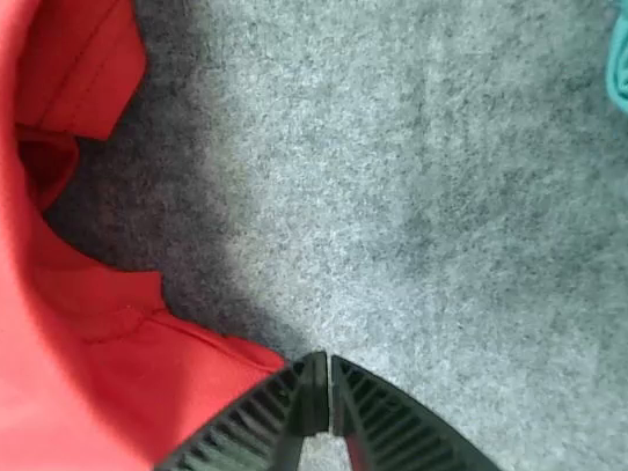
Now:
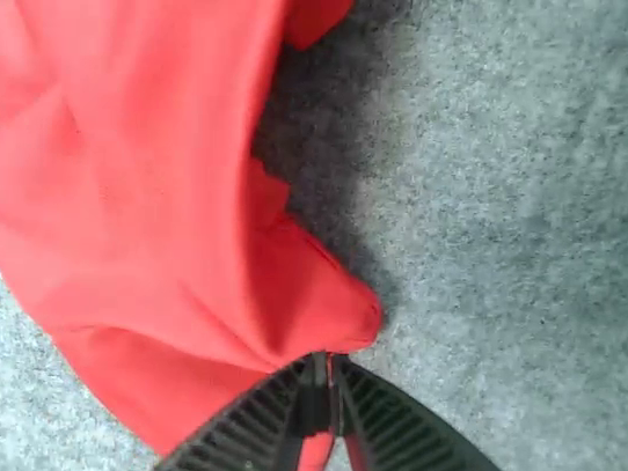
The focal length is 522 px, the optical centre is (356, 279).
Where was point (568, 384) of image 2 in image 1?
[510, 385]
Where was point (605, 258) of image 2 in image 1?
[499, 239]
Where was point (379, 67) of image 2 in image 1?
[202, 122]
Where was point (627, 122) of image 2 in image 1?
[467, 87]
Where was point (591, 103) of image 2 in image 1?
[423, 81]
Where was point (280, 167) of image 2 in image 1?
[147, 254]
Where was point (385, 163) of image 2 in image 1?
[243, 216]
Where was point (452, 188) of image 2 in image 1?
[317, 218]
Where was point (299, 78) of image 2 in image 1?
[131, 160]
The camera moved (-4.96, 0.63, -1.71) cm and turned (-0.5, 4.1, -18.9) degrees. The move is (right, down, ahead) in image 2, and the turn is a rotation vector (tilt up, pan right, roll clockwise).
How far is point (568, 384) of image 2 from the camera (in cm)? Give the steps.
Same point in image 1: (510, 385)
Lens distortion: small
Without the rotation = (510, 385) rotated by (0.5, -4.1, 18.9) degrees = (430, 416)
Disparity in x = 430 - 568 = -138 px
Pixels from centre = 430 - 356 = 74 px
Depth = (focal length * move right - pixels from centre * move ahead) / disparity = (522 * (-4.96) - 74 * (-1.71)) / (-138) = (-2589.12 - (-126.54)) / (-138) = -2462.58 / (-138) = 17.8 cm
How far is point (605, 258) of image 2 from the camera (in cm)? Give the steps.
Same point in image 1: (499, 239)
Lens distortion: small
Without the rotation = (499, 239) rotated by (0.5, -4.1, 18.9) degrees = (466, 277)
Disparity in x = 466 - 605 = -139 px
Pixels from centre = 466 - 356 = 110 px
Depth = (focal length * move right - pixels from centre * move ahead) / disparity = (522 * (-4.96) - 110 * (-1.71)) / (-139) = (-2589.12 - (-188.1)) / (-139) = -2401.02 / (-139) = 17.3 cm
